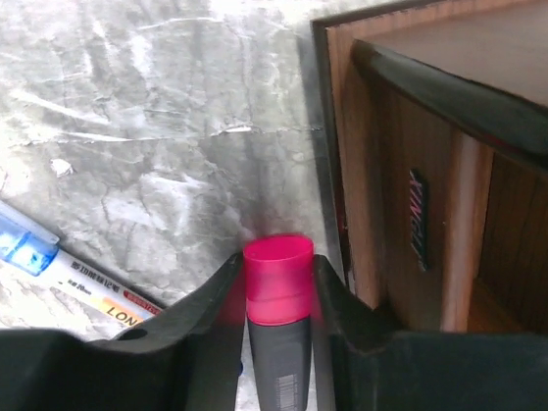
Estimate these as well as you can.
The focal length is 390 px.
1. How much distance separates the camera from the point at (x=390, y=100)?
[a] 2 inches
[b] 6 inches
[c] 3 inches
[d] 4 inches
[d]
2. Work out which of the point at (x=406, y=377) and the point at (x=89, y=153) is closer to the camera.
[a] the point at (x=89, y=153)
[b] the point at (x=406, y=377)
[b]
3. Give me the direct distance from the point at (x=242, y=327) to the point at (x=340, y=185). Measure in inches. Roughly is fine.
2 inches
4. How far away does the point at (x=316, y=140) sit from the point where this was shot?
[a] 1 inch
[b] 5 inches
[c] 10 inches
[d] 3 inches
[b]
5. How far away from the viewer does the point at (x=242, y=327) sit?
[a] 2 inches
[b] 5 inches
[b]
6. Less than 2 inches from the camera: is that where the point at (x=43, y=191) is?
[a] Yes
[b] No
[b]
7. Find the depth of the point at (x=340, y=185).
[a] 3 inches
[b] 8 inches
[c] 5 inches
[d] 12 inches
[c]
